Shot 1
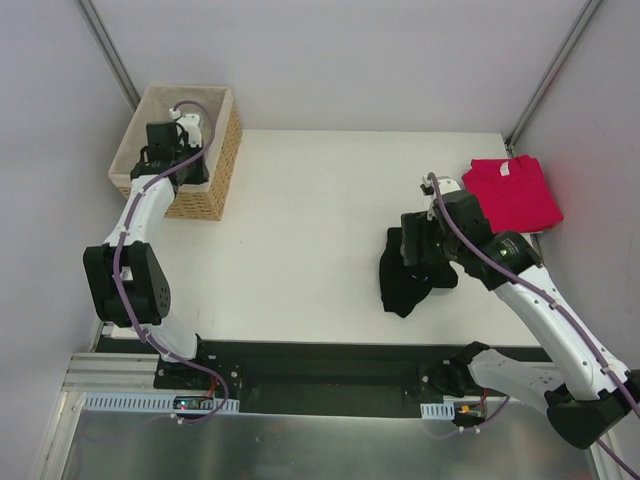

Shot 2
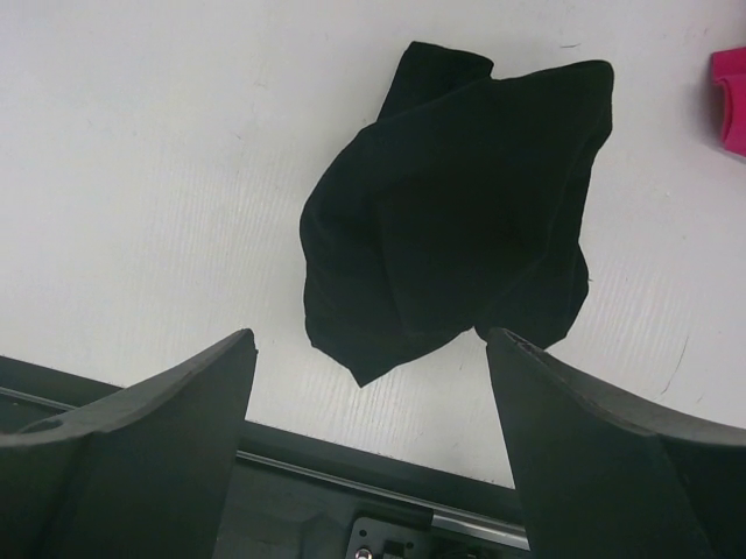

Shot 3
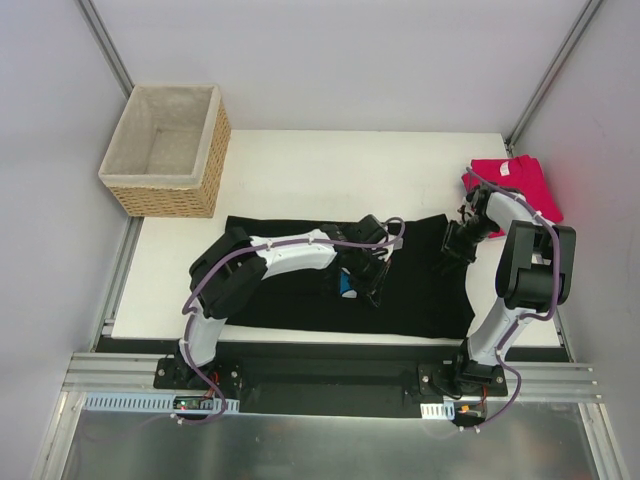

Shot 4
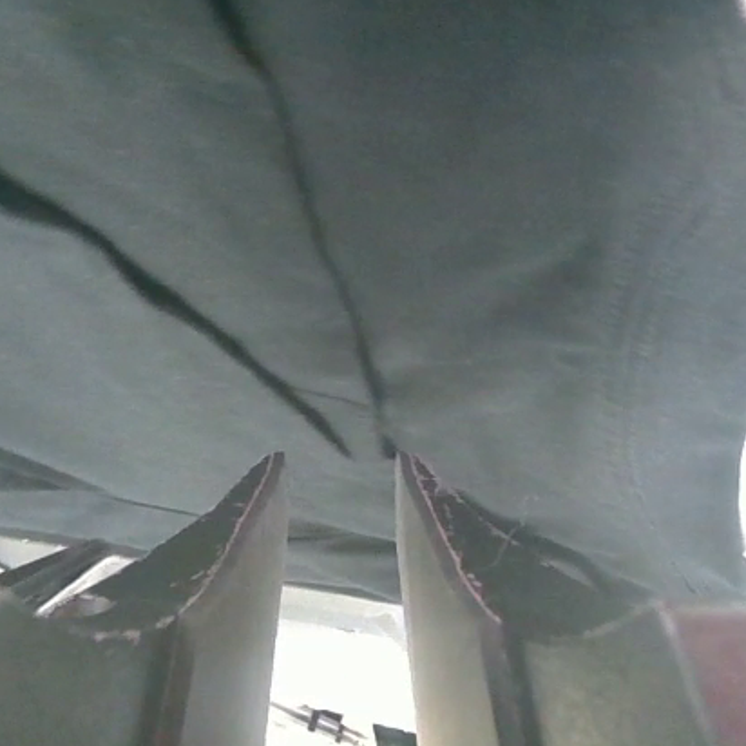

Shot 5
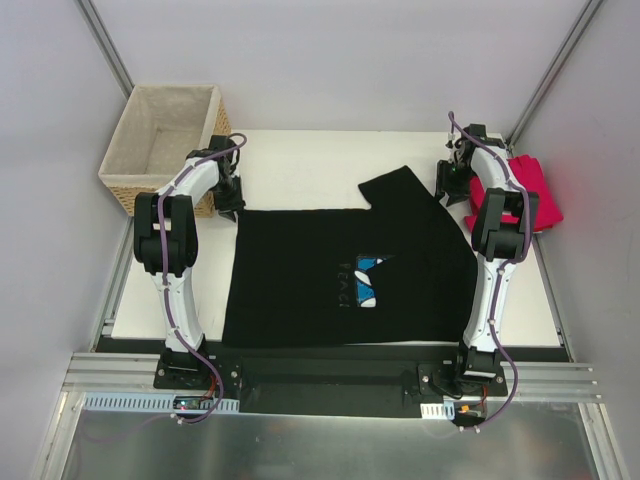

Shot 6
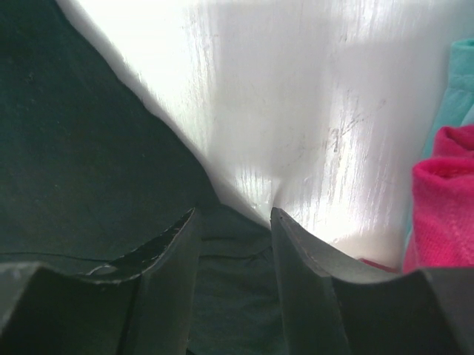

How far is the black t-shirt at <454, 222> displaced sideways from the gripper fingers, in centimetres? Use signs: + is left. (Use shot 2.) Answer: -4.4
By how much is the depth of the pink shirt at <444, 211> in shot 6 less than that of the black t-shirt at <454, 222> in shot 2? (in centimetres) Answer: 17.5
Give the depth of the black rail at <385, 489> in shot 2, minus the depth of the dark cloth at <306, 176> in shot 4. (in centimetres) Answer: 27.1
